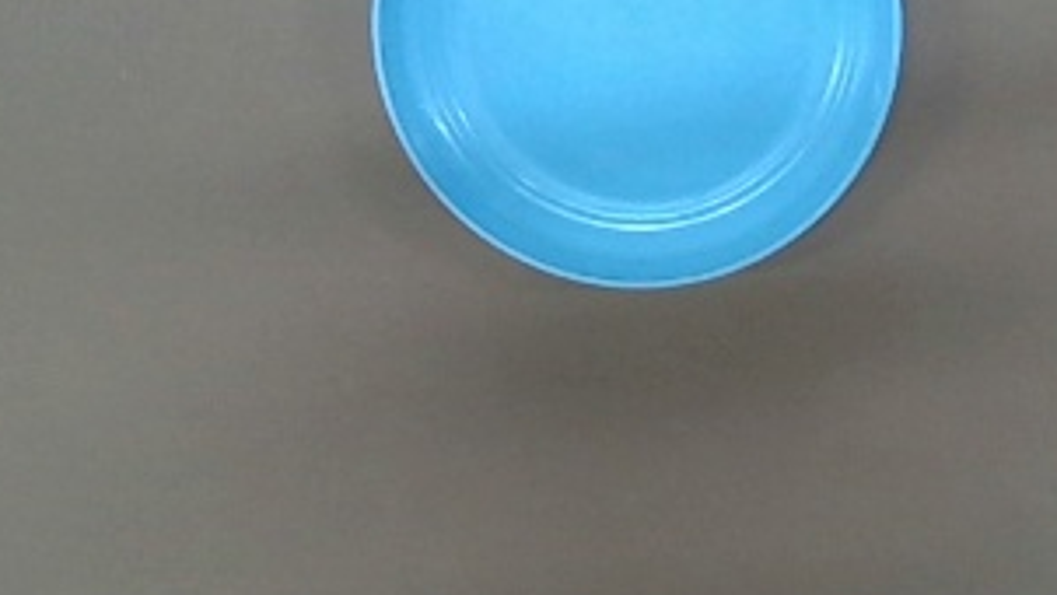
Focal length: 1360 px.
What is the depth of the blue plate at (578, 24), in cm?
50.5
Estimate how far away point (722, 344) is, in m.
0.555
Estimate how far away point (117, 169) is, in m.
0.545
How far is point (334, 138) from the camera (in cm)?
54.0
